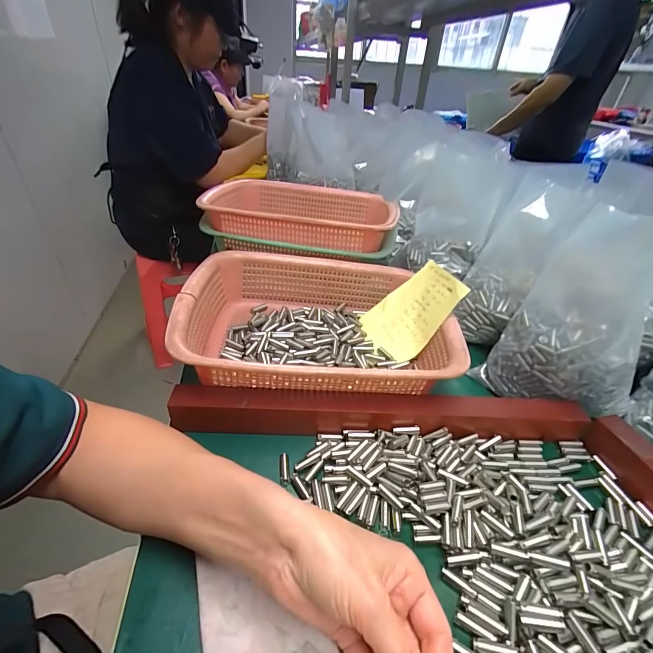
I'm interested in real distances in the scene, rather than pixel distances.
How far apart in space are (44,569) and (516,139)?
1.849 meters

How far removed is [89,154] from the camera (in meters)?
1.033

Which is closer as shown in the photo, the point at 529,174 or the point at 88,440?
the point at 88,440

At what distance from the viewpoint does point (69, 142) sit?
104.8 centimetres

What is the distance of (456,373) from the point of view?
324 mm

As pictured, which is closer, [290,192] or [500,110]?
[290,192]

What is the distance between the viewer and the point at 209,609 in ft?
0.721

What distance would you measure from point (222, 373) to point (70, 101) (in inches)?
43.59

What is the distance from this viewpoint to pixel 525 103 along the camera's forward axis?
1.255 metres

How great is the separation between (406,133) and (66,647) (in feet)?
3.170

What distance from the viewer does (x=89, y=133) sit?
3.245ft

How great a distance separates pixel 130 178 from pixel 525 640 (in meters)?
1.217

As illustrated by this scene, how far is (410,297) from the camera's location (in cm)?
46.3

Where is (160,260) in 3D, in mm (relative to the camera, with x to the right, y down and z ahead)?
(-569, -227, 1188)

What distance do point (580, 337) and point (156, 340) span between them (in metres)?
1.353

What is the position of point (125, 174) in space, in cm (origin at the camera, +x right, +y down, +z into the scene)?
(-57.9, -43.9, 100.0)

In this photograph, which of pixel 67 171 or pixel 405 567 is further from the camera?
pixel 67 171

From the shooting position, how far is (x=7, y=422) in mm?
214

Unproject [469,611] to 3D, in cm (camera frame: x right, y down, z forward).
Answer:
(9.4, 18.7, 22.8)

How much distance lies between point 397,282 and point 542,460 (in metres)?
0.267

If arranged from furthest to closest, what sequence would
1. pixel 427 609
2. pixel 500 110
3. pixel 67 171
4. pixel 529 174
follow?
pixel 500 110
pixel 67 171
pixel 529 174
pixel 427 609

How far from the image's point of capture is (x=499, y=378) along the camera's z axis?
0.395 m

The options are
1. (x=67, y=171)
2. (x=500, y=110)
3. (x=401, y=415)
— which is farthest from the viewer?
(x=500, y=110)
